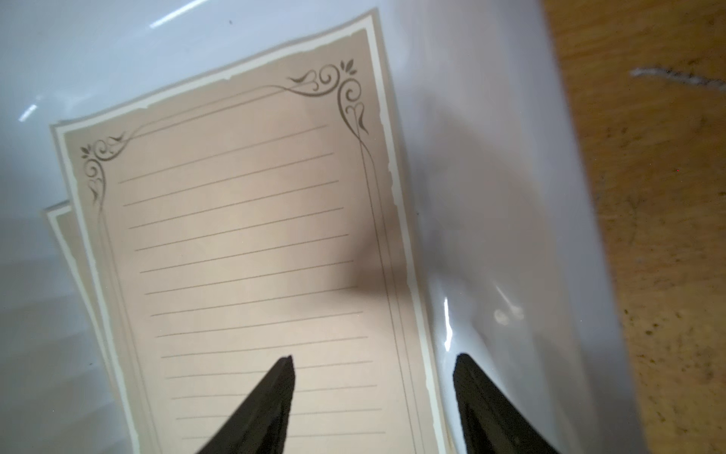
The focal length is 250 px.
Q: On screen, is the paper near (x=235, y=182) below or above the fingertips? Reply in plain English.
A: The paper near (x=235, y=182) appears above the fingertips in the image.
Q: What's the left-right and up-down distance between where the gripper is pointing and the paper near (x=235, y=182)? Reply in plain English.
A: 6.7 centimeters to the left and 4.9 centimeters up in the gripper's own frame.
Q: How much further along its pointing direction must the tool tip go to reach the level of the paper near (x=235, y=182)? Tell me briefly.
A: It's 5.8 centimeters.
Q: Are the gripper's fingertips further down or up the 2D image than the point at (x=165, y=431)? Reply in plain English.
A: The gripper's fingertips are further up in the 2D image.
